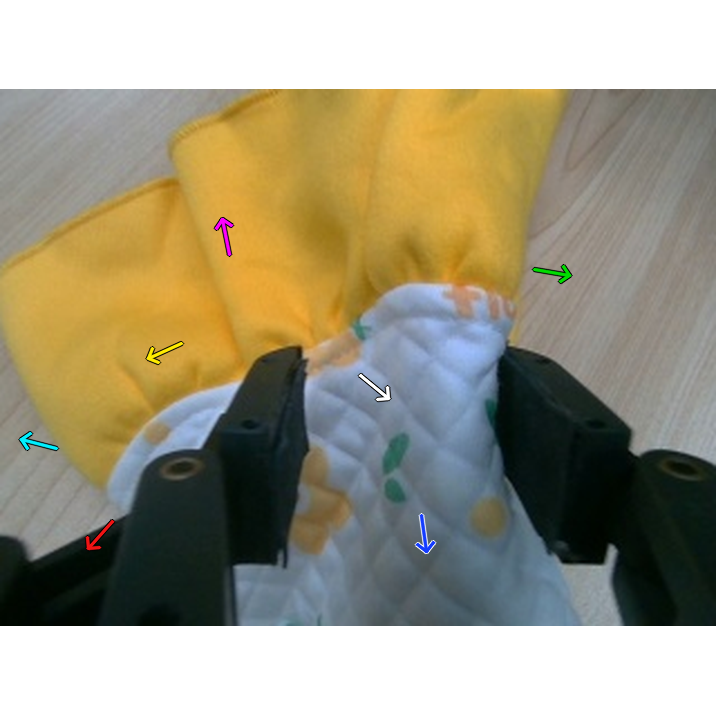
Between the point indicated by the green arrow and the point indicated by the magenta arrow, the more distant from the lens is the point indicated by the green arrow.
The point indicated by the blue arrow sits 8.6 cm from the camera.
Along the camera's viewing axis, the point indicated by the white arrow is 9.7 cm out.
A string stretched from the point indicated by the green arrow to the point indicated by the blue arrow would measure 13.9 cm.
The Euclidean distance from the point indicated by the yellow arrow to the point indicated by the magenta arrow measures 4.6 cm.
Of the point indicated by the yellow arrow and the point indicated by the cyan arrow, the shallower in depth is the point indicated by the yellow arrow.
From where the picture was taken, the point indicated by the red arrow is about 6.3 cm away.
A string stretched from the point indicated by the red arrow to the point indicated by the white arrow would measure 5.6 cm.
